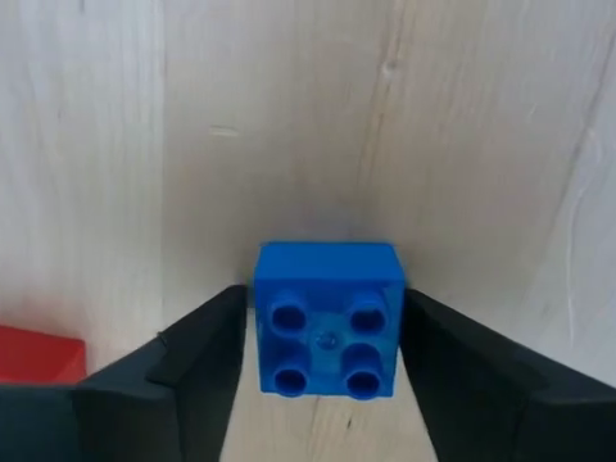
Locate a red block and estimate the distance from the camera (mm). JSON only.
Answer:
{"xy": [5, 353], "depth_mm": 106}

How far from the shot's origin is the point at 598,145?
0.092 m

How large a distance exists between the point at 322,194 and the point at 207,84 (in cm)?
3.5

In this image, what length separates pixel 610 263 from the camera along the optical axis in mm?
101

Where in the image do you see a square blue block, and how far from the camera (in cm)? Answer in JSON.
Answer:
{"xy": [326, 322], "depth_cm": 8.8}

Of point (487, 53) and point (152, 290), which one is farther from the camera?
point (152, 290)

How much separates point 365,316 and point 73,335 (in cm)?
8.4

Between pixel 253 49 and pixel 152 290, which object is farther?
pixel 152 290

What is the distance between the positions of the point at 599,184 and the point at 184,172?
9.3cm

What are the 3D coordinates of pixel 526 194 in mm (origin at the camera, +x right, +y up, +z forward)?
(49, 8, 96)

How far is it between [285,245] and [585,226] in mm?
69

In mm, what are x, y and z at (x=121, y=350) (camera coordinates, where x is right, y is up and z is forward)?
(-54, -34, 116)

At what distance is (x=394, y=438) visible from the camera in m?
0.123

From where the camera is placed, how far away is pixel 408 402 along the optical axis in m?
0.119

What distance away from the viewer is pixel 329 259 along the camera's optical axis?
0.304 ft

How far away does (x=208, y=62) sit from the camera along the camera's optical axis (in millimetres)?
88

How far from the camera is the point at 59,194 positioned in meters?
0.099

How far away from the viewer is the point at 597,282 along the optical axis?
0.339ft
